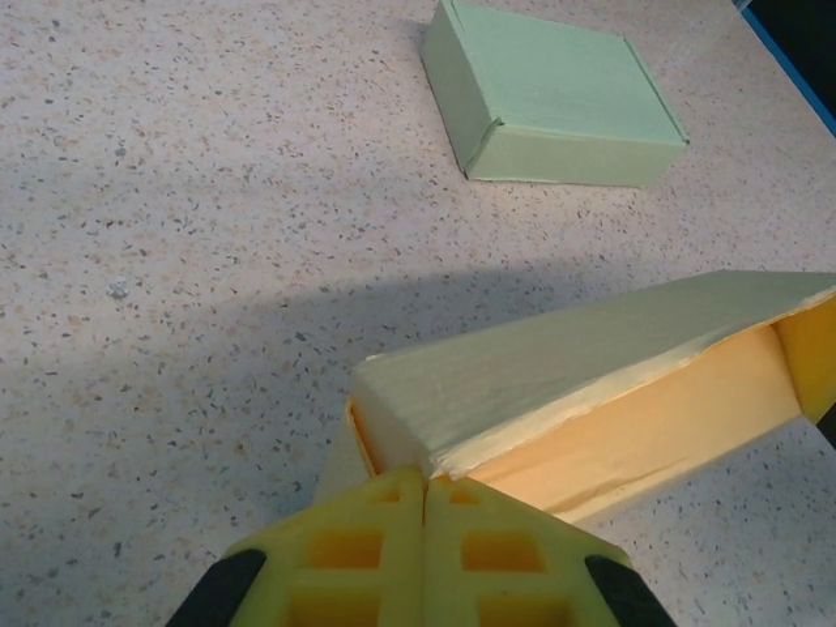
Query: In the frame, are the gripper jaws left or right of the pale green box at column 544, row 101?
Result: left
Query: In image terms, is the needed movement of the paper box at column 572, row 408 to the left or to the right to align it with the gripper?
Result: left
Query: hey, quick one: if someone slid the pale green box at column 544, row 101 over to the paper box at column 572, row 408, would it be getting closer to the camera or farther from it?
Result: closer
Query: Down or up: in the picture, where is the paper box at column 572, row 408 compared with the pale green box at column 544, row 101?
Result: down
